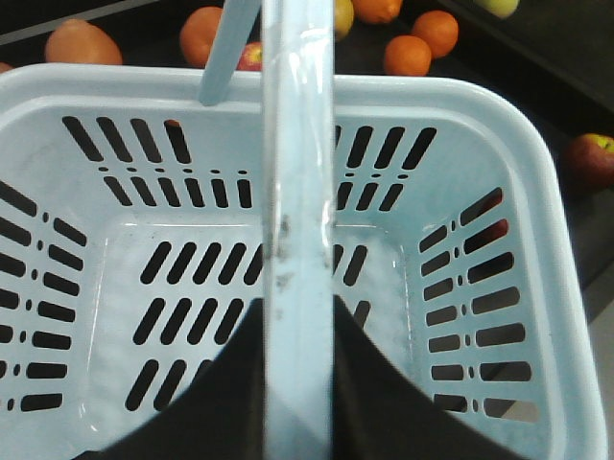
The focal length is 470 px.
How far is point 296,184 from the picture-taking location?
9.8 cm

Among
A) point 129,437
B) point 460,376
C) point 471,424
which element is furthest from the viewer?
point 460,376

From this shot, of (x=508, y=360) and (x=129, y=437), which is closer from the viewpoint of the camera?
(x=129, y=437)

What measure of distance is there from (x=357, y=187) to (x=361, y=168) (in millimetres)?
24

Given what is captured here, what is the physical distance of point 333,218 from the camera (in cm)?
9.8

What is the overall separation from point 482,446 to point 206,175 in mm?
252

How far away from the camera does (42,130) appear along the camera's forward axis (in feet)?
0.790

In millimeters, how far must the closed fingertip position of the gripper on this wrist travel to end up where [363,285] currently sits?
224

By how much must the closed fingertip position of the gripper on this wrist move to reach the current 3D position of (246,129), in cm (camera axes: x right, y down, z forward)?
(-2.7, -7.3, 12.7)

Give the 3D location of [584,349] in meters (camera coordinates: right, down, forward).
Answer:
(0.114, 0.055, 0.190)

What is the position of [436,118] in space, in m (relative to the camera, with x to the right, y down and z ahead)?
(0.070, -0.047, 0.238)

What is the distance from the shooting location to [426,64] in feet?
2.342

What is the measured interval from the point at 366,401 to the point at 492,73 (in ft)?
2.632

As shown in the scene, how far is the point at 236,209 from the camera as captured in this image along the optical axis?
0.338m

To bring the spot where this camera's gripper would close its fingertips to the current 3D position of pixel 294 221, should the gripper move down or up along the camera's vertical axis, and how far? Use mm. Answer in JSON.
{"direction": "up", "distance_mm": 28}

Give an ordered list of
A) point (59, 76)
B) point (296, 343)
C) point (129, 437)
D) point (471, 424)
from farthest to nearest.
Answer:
point (471, 424), point (59, 76), point (296, 343), point (129, 437)

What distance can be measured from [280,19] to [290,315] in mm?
64

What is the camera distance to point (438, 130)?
24.6cm

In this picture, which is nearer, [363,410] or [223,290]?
[363,410]

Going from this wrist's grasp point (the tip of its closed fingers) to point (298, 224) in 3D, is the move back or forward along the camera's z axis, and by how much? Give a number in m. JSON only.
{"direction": "back", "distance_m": 0.025}

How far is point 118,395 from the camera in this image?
0.304 metres

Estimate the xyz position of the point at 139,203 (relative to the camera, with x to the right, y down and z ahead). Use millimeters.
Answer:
(-111, -6, 332)

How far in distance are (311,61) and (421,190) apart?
210 mm

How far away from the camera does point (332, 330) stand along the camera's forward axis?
3.50 inches

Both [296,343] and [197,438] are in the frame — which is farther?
[296,343]

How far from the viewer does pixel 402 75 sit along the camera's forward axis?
70.8 cm

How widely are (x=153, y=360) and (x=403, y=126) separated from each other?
0.218 m
